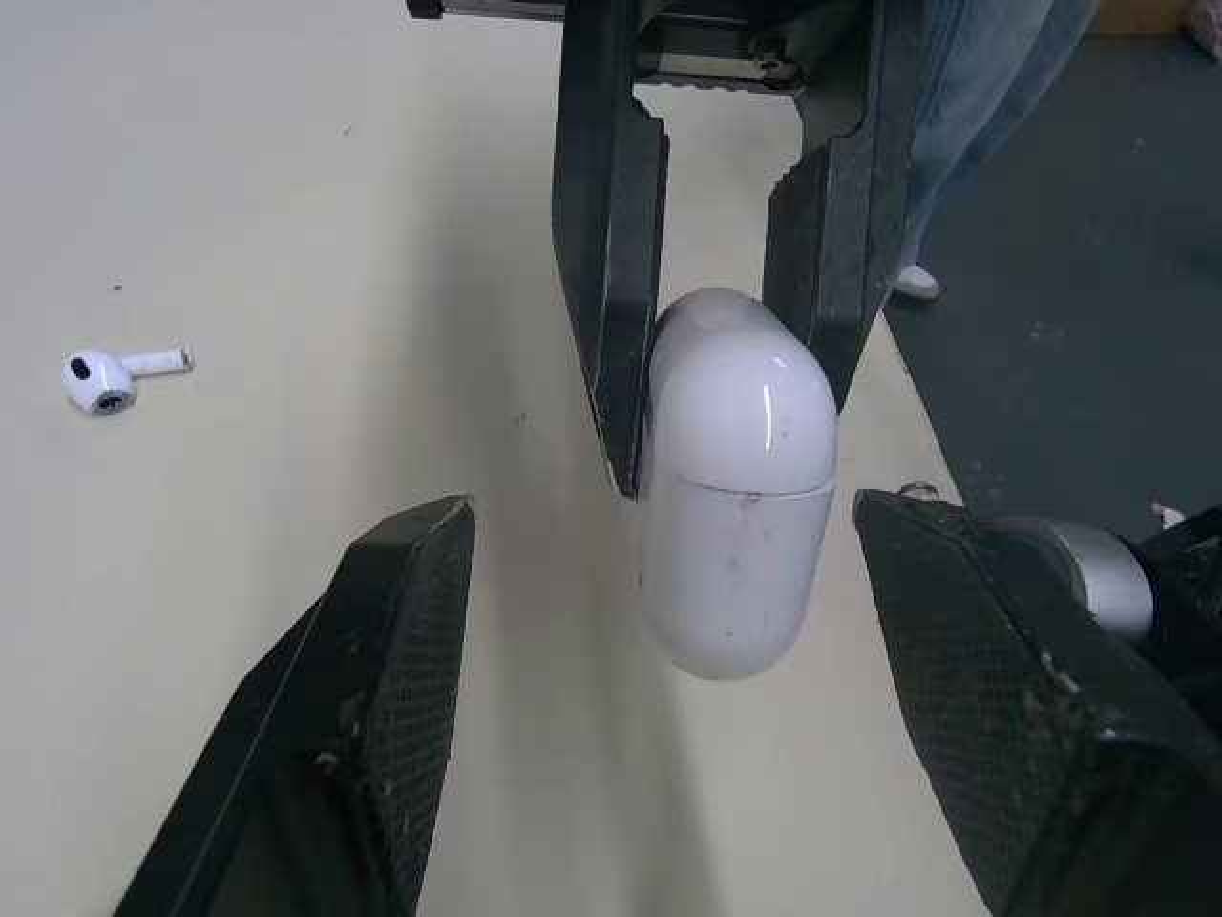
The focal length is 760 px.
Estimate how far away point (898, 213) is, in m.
0.097
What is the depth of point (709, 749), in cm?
16.4
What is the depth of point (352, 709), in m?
0.061
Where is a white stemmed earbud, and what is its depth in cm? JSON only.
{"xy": [100, 383], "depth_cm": 19.4}
